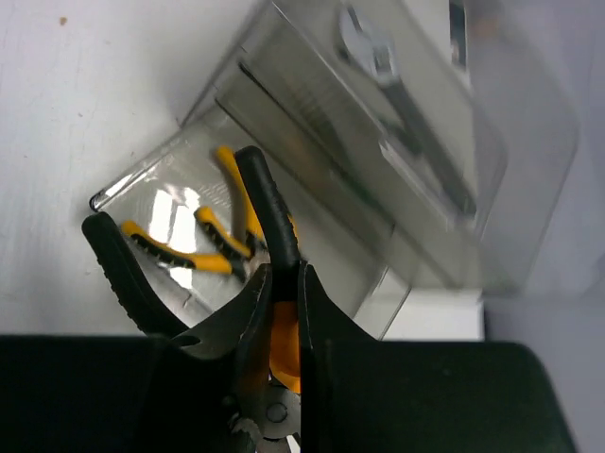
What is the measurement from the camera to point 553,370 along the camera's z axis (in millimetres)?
437

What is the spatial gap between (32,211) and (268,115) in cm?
17.0

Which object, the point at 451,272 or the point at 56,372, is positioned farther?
the point at 451,272

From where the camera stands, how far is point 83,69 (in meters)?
0.271

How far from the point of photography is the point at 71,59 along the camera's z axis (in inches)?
10.52

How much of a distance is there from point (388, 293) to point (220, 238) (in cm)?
20.0

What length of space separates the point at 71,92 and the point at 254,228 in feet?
0.543

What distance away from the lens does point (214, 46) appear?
0.329 metres

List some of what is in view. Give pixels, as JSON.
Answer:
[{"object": "open grey-tinted clear plastic drawer", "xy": [161, 183]}]

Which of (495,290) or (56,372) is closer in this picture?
(56,372)

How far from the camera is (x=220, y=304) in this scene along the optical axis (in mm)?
304

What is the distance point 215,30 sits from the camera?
33.2 centimetres

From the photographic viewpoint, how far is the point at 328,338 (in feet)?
0.253

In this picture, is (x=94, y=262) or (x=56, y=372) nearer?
(x=56, y=372)

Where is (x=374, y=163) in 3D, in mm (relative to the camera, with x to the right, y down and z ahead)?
(44, -42, 226)

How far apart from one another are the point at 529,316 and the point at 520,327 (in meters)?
0.019

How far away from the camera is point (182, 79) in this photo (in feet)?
1.017

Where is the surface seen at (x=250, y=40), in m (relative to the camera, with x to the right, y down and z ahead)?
(-0.028, -0.103, 0.198)
